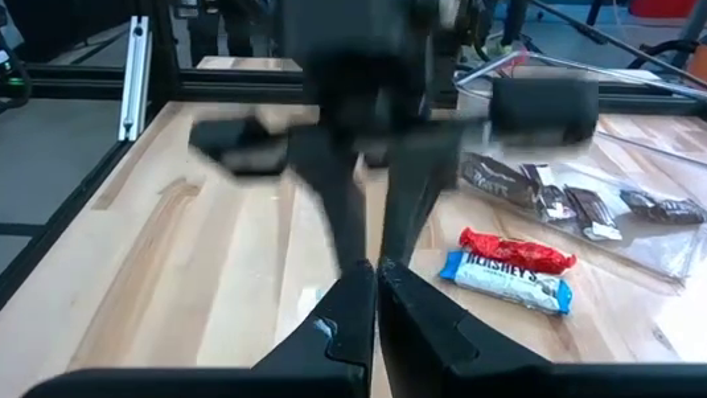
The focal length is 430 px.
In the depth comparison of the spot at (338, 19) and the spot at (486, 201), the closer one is the spot at (338, 19).
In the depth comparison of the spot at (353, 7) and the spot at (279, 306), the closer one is the spot at (353, 7).
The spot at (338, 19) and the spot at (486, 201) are 29.9 cm apart.
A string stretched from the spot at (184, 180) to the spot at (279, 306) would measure 19.1 cm.
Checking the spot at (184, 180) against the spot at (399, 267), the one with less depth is the spot at (399, 267).
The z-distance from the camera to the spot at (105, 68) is 60.1 cm.
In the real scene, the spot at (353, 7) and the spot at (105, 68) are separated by 58.4 cm, point to point.
